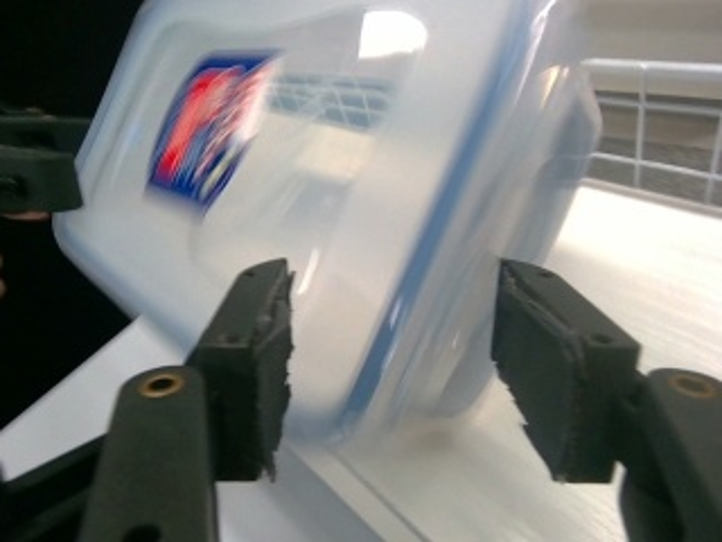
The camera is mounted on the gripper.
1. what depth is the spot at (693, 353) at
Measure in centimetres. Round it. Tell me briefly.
The spot at (693, 353) is at a depth of 35 centimetres.
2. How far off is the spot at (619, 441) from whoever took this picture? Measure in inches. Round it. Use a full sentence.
From the lens, the spot at (619, 441) is about 3 inches away.
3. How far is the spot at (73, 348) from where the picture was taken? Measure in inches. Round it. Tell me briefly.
The spot at (73, 348) sits 45 inches from the camera.
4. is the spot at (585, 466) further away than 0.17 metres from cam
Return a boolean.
False
